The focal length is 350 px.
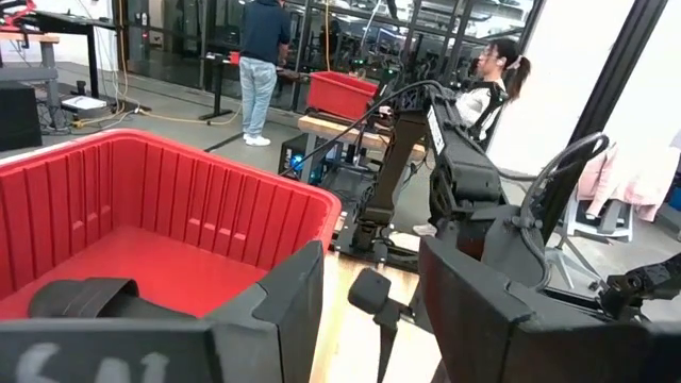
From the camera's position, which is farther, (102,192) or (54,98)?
(54,98)

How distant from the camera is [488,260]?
314 mm

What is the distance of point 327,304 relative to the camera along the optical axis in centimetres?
67.6

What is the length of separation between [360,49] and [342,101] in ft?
9.16

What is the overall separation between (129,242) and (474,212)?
63.8 centimetres

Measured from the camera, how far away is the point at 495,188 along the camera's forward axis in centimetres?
40.4

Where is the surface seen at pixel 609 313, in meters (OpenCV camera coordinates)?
(0.628, 0.279, 0.802)

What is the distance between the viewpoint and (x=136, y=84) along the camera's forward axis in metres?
5.42

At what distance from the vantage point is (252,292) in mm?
69

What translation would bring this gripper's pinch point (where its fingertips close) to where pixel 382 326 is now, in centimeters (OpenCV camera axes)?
(3.4, 12.7, 27.3)

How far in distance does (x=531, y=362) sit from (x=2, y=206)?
60.2 centimetres

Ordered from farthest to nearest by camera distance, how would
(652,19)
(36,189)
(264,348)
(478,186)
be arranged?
(652,19) > (36,189) > (478,186) > (264,348)

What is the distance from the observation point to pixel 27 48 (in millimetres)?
3233

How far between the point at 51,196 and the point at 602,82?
943 mm

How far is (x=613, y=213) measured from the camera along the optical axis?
239.2 centimetres

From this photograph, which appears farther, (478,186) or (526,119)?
(526,119)

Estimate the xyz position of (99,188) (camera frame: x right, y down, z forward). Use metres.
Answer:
(-0.435, -0.011, 0.609)

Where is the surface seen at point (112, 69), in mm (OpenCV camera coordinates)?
(-3278, -1783, 4844)

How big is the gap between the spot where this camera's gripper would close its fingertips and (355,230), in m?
0.74

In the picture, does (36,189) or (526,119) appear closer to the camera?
(36,189)

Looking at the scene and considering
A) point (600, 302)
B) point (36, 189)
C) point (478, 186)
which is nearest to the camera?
point (478, 186)

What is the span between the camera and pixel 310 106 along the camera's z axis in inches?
98.59

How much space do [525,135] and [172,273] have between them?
4770 millimetres

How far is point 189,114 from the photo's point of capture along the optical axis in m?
4.76

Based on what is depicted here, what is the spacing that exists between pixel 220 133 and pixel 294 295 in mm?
4574

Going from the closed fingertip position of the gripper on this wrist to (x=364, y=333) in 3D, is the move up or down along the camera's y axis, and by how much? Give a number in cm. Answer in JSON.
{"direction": "down", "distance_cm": 23.3}

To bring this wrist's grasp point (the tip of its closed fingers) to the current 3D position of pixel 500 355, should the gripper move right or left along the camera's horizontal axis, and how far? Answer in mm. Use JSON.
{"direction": "right", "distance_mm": 19}
